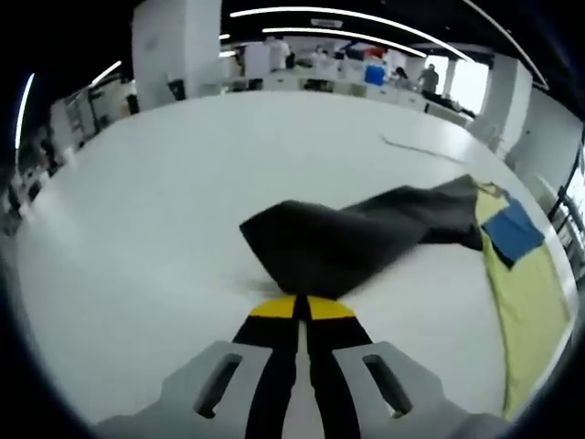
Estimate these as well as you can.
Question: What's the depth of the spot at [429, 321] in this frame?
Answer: 127 millimetres.

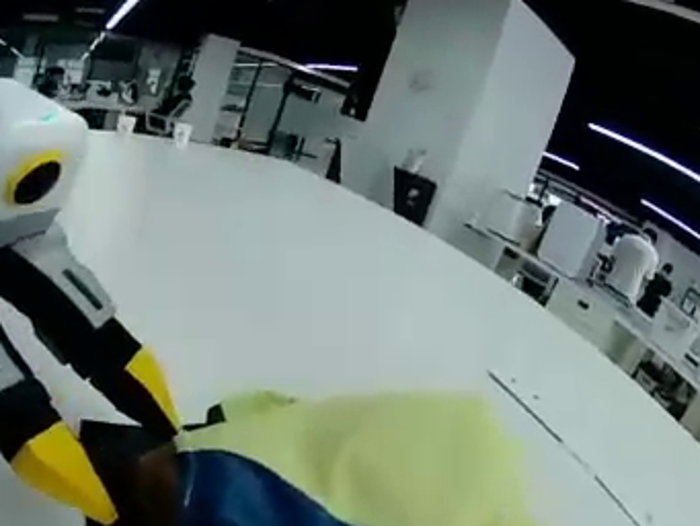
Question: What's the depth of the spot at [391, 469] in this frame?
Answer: 156 millimetres.

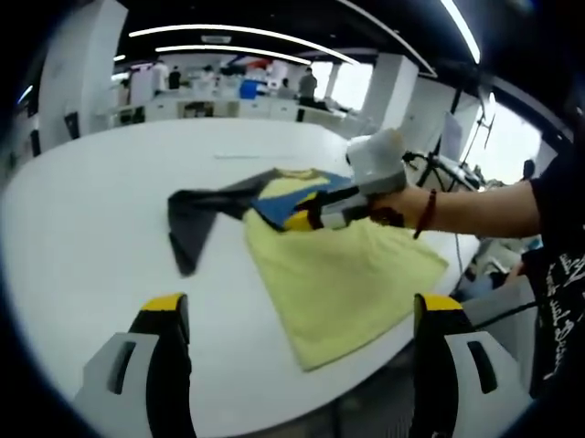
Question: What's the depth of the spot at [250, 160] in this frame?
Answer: 536 millimetres.

